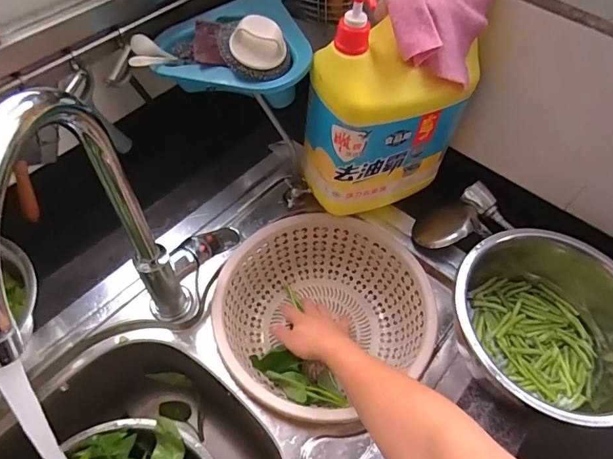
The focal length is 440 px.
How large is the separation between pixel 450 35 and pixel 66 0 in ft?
1.49

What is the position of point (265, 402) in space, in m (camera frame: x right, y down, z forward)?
(-0.049, 0.207, 0.518)

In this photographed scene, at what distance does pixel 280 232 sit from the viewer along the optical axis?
2.239 ft

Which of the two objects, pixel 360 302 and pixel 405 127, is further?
pixel 360 302

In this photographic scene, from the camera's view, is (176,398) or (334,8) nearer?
(334,8)

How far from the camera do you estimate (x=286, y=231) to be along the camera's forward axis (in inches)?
26.96

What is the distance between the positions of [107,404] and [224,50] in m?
0.53

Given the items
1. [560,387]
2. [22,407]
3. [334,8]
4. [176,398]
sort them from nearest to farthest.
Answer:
[22,407] < [560,387] < [334,8] < [176,398]

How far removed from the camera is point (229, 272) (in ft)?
2.01

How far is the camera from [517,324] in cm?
57.5

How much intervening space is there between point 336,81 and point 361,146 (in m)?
0.08

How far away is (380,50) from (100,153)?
322 millimetres

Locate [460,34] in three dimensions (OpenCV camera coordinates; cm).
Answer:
(17.5, -22.1, 50.7)

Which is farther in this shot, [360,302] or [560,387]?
[360,302]

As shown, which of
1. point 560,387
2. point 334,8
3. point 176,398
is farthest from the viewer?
point 176,398

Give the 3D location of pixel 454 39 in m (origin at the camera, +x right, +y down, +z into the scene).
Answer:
(0.167, -0.214, 0.504)

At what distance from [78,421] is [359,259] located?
48.2cm

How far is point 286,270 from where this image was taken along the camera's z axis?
726 mm

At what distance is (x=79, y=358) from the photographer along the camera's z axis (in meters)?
0.55

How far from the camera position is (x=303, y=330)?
574 millimetres

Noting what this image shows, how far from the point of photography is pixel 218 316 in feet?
1.89

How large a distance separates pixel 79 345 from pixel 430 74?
1.769 ft

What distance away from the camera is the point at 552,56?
0.55 meters
